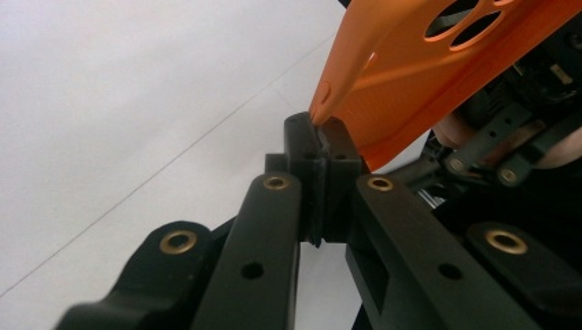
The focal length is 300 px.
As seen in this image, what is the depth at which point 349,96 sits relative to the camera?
0.389 ft

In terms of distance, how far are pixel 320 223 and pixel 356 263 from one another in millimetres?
16

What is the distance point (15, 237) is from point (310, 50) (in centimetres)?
33.2

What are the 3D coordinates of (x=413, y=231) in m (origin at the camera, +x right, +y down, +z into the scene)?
(0.026, 0.014, 0.063)

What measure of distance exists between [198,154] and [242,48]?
0.139 meters

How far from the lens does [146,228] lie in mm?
204

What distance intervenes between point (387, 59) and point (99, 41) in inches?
9.56

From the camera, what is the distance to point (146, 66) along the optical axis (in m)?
0.253

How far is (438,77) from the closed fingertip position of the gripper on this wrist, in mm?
76

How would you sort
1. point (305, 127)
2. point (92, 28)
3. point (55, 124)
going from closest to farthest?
point (305, 127), point (55, 124), point (92, 28)

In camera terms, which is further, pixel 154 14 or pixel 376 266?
pixel 154 14

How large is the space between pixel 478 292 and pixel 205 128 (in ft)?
0.785

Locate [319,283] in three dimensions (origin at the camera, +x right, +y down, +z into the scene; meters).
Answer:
(0.024, 0.100, 0.252)

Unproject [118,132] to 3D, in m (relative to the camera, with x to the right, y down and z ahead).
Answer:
(-0.128, -0.024, 0.220)

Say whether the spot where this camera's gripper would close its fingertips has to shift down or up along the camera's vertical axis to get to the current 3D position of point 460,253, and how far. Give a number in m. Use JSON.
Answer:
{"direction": "down", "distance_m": 0.022}

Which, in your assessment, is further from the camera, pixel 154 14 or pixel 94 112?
pixel 154 14

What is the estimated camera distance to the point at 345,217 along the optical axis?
0.091 meters

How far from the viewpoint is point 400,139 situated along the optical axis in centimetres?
17.8

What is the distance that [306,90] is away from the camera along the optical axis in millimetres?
341

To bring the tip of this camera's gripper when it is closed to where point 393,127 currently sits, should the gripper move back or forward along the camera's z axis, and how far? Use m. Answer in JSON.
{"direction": "forward", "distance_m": 0.061}

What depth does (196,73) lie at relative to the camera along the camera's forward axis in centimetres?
27.6

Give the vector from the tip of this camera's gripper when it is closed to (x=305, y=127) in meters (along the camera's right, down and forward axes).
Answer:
(0.001, -0.010, 0.004)

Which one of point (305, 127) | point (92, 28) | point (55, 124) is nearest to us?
point (305, 127)

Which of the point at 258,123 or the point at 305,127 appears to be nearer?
the point at 305,127

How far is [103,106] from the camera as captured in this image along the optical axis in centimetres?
22.3

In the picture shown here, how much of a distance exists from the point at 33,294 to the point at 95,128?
0.361ft

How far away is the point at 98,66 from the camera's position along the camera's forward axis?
23.3cm
